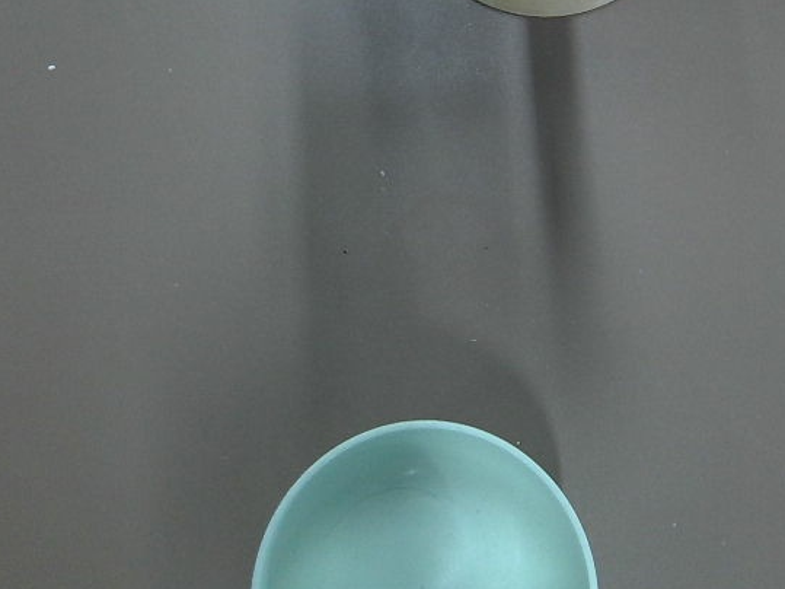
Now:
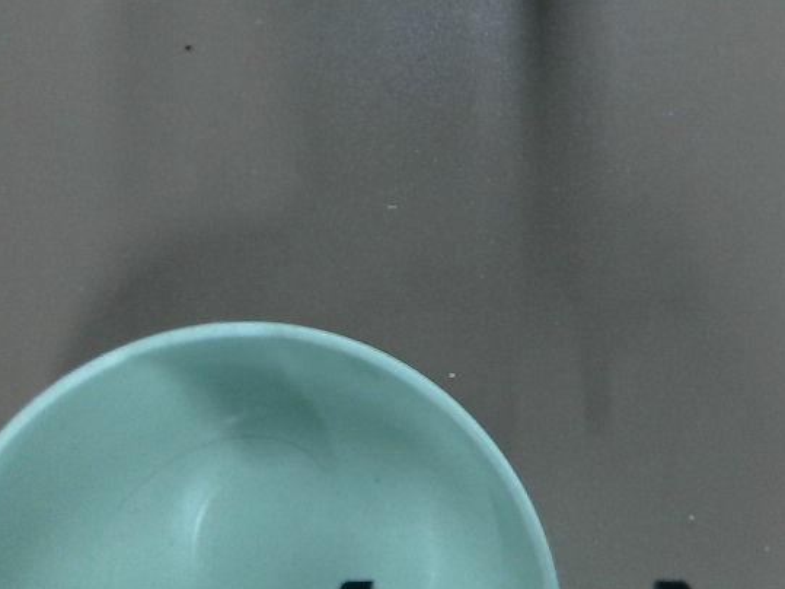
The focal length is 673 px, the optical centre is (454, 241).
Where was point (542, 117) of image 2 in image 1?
[561, 278]
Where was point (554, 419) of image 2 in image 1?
[583, 466]
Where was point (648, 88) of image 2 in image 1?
[625, 255]
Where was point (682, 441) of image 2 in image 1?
[665, 476]
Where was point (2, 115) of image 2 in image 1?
[236, 300]
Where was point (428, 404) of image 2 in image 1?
[513, 460]
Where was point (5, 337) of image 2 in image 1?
[245, 436]
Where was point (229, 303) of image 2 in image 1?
[379, 406]
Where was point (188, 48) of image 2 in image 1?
[345, 252]
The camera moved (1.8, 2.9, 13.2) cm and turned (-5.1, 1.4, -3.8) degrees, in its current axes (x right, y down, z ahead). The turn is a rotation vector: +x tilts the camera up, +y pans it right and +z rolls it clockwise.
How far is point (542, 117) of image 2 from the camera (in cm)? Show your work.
Same point in image 1: (561, 278)
Lens distortion: small
Corrected for the turn = (561, 278) rotated by (5.1, -1.4, 3.8) degrees = (543, 224)
Shift in y = 224 - 117 = 107 px
Pixels from centre = 224 - 241 = -17 px
Depth = (focal length × move down - pixels from centre × move ahead) / shift = (673 × 2.9 - (-17) × 13.2) / 107 = (1951.7 - (-224.4)) / 107 = 2176.1 / 107 = 20.3 cm
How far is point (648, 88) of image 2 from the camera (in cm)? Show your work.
Same point in image 1: (625, 255)
Lens distortion: small
Corrected for the turn = (625, 255) rotated by (5.1, -1.4, 3.8) degrees = (609, 206)
Shift in y = 206 - 88 = 118 px
Pixels from centre = 206 - 241 = -35 px
Depth = (focal length × move down - pixels from centre × move ahead) / shift = (673 × 2.9 - (-35) × 13.2) / 118 = (1951.7 - (-462)) / 118 = 2413.7 / 118 = 20.5 cm
